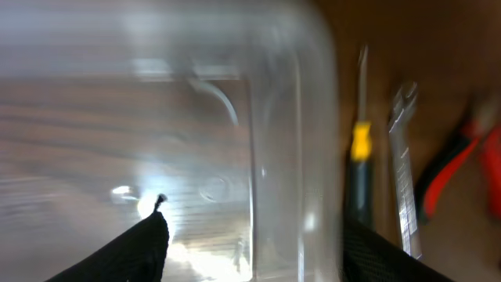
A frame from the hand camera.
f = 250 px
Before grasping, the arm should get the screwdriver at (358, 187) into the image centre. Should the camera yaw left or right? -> Right.
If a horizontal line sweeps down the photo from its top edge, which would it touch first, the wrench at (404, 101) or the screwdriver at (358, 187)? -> The wrench.
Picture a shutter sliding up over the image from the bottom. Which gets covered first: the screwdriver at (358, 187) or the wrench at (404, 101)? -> The screwdriver.
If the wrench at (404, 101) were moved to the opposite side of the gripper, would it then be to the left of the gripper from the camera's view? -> Yes.
